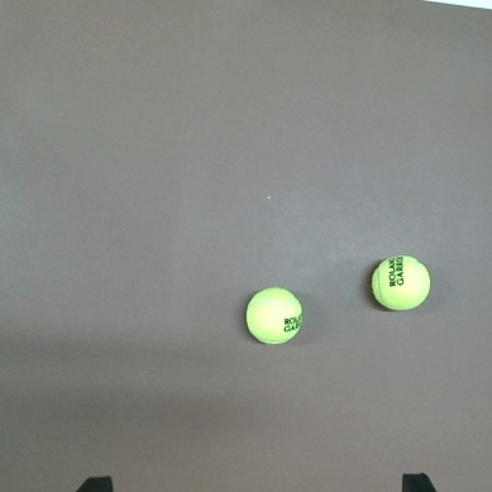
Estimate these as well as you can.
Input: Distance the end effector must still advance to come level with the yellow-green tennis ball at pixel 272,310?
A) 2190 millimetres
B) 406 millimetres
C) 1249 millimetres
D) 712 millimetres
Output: B
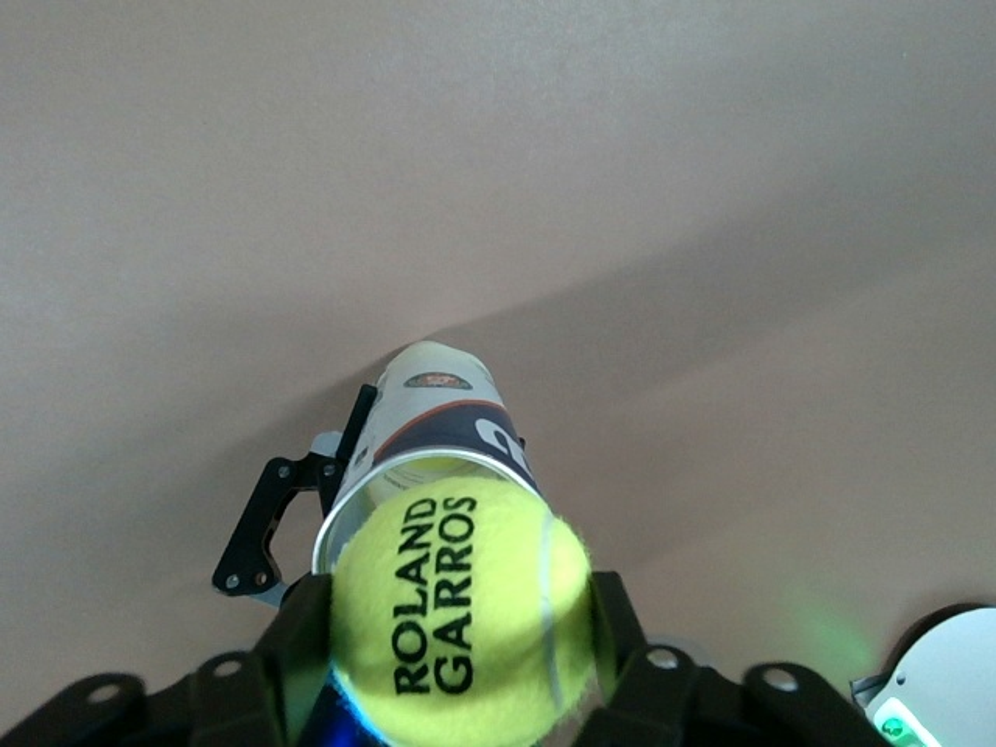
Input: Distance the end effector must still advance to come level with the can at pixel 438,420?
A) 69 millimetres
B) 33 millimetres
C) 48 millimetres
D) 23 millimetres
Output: C
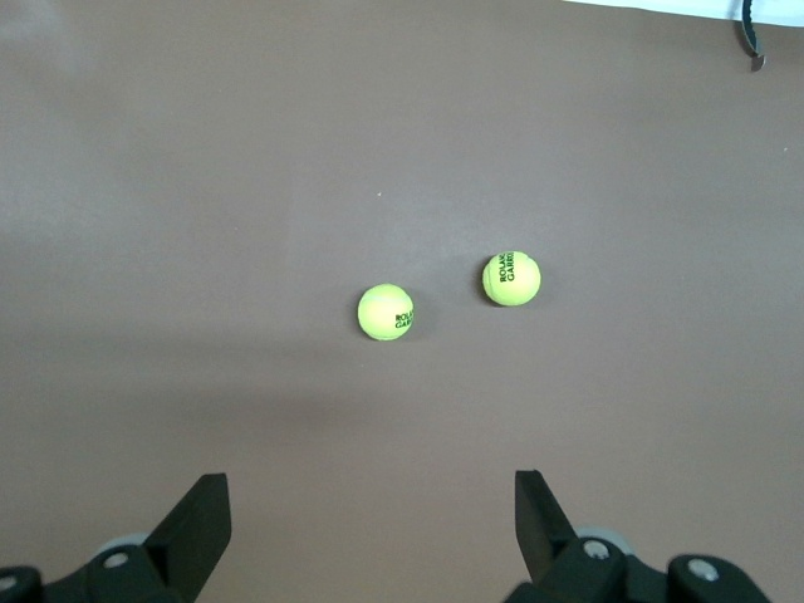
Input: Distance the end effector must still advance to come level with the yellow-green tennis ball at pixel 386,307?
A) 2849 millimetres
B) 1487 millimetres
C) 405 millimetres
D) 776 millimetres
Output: C
